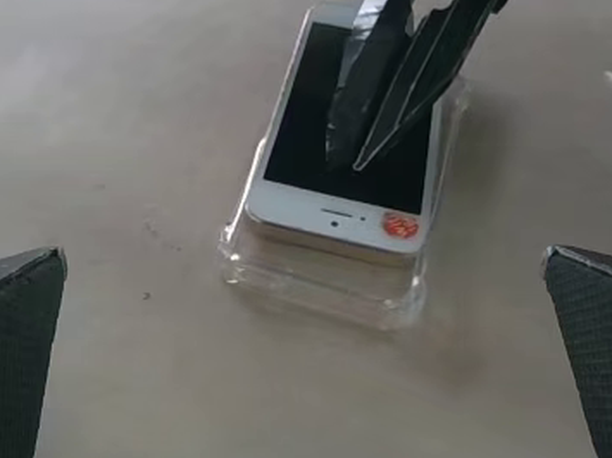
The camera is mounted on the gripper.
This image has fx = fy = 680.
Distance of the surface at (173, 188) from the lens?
0.21 metres
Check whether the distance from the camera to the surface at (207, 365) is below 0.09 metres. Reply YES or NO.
NO
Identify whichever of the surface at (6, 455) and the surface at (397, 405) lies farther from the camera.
The surface at (397, 405)
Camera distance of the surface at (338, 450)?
0.15 metres
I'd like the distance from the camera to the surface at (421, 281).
0.19 metres
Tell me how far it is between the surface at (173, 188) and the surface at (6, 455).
0.14 metres
